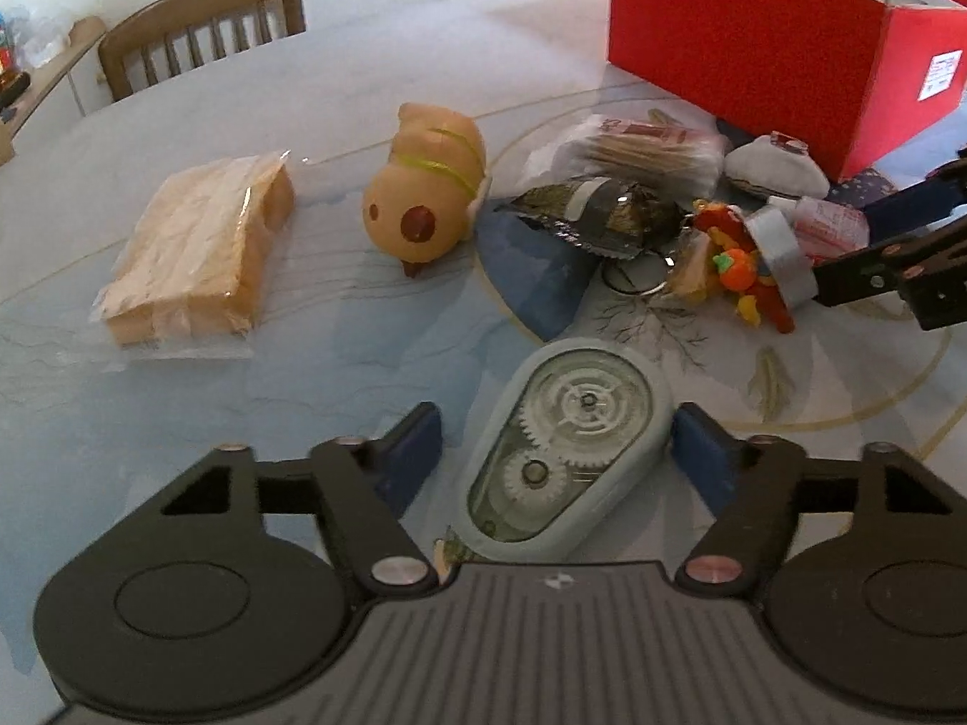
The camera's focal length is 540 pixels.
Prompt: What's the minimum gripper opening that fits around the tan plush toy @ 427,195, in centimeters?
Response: 4.2 cm.

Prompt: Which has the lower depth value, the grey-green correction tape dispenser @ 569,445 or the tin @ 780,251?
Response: The grey-green correction tape dispenser.

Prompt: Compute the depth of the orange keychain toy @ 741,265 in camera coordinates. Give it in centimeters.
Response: 18.5 cm.

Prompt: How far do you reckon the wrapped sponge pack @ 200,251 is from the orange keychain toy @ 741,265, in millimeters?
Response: 219 mm.

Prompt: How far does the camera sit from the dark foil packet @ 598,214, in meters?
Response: 0.189 m.

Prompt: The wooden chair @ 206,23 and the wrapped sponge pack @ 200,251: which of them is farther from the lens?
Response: The wooden chair.

